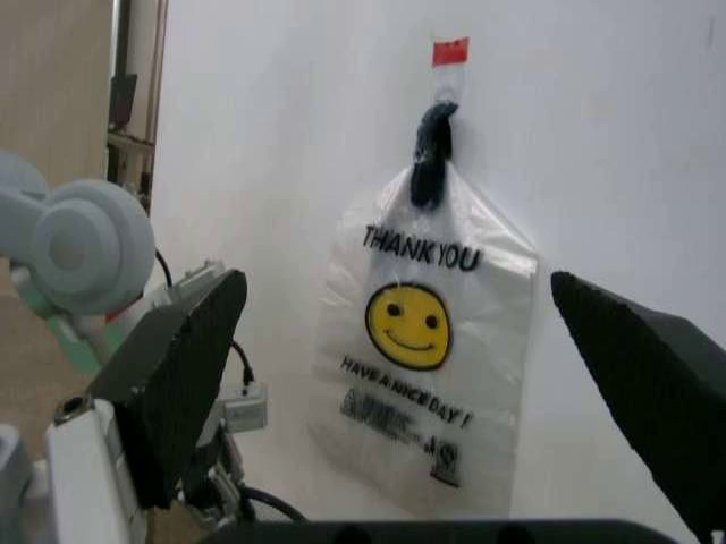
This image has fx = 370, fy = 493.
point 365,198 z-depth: 22.4in
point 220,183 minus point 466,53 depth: 11.6in
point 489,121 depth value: 18.4in
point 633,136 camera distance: 15.1in
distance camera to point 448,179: 19.1in
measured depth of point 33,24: 61.6in
